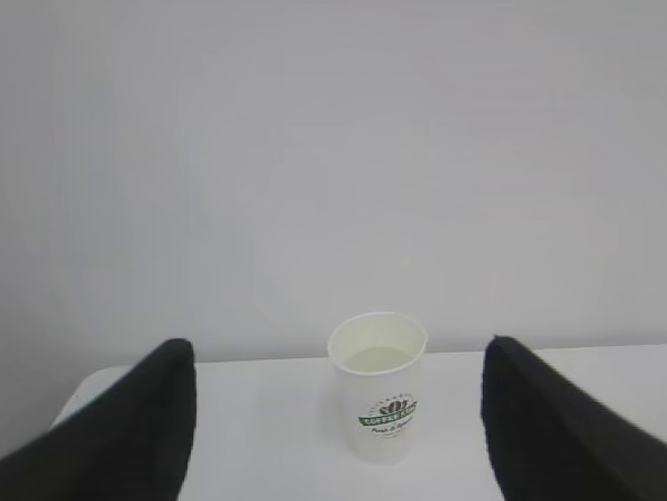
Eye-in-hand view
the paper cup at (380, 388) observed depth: 0.447 m
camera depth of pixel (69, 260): 0.621 m
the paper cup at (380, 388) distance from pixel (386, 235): 0.194 m
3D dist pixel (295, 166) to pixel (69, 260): 0.283 m
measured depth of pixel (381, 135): 0.537 m
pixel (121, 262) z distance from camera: 0.621 m
